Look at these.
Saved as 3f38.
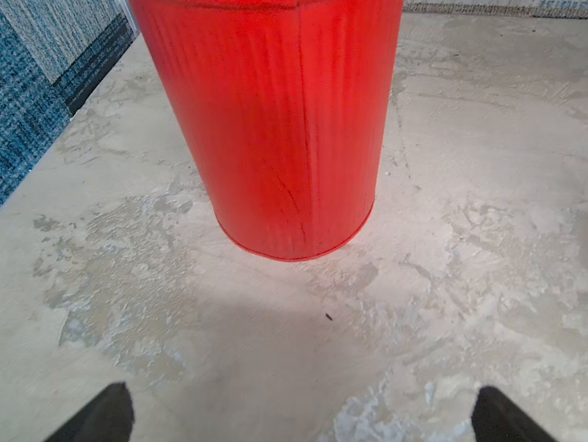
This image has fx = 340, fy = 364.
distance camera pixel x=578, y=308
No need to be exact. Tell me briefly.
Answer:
It's 0.17 m away.
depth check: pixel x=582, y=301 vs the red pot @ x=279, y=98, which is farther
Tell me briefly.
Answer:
Pixel x=582, y=301 is the more distant one.
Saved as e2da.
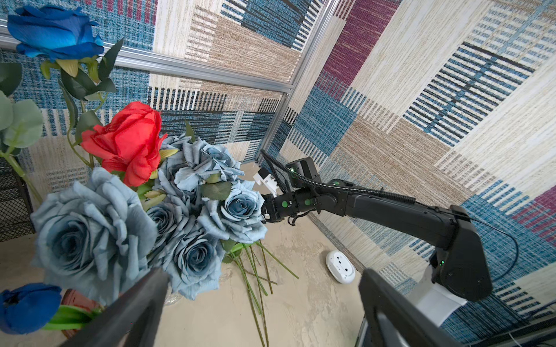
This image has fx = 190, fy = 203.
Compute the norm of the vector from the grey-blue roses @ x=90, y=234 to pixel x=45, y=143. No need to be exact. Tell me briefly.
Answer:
About 0.43 m apart.
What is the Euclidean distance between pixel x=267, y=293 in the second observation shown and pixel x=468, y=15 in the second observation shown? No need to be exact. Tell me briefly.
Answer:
Close to 0.87 m.
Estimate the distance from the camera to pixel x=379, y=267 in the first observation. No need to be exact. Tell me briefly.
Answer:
Roughly 0.19 m.
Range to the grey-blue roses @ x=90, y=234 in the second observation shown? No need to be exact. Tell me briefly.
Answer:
Approximately 0.14 m.
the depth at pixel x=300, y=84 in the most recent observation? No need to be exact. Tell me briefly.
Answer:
Approximately 0.84 m.
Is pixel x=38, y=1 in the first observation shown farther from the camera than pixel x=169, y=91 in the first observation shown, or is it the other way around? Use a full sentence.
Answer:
Pixel x=38, y=1 in the first observation shown is the farther one.
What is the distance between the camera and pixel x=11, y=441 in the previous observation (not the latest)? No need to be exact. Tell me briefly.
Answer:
I'd say 0.16 m.
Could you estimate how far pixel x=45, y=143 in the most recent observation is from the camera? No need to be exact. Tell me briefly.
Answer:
Maybe 0.39 m.
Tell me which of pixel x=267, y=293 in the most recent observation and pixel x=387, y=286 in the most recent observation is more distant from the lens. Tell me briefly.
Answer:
It would be pixel x=267, y=293 in the most recent observation.
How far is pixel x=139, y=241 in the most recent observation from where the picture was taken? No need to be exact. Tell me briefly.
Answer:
0.15 m from the camera.
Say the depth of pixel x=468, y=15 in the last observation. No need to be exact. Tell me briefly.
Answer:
I'd say 0.50 m.
